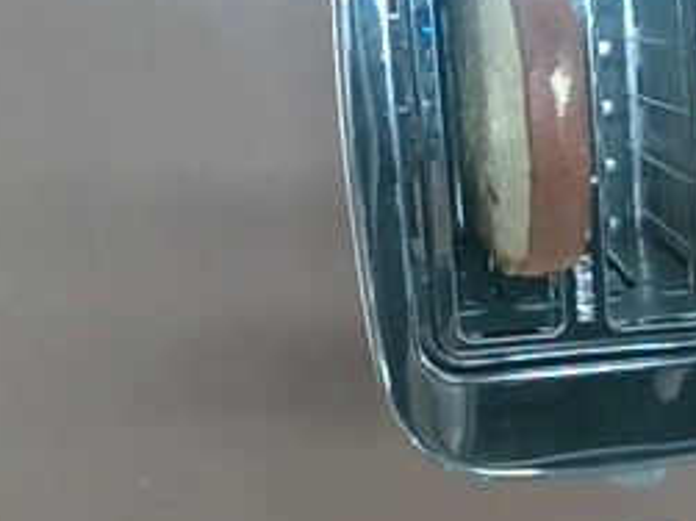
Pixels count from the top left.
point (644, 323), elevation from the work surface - 0.176 metres
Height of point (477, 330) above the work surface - 0.176 metres
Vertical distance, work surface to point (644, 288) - 0.163 metres
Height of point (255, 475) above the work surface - 0.000 metres
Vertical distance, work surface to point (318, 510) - 0.000 metres
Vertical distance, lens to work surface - 0.543 metres
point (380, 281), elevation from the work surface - 0.180 metres
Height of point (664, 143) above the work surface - 0.143 metres
